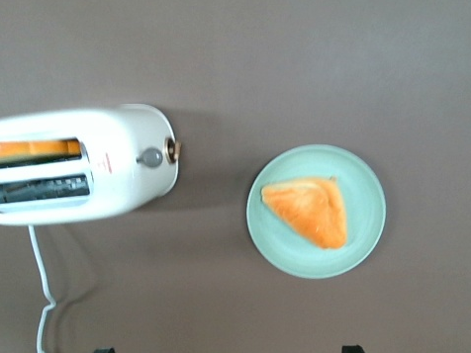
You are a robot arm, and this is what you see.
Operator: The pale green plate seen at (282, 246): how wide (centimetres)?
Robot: 20.2
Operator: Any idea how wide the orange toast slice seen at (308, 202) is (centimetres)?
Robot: 10.0
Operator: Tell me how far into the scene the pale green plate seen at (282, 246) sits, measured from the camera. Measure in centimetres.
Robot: 59.1
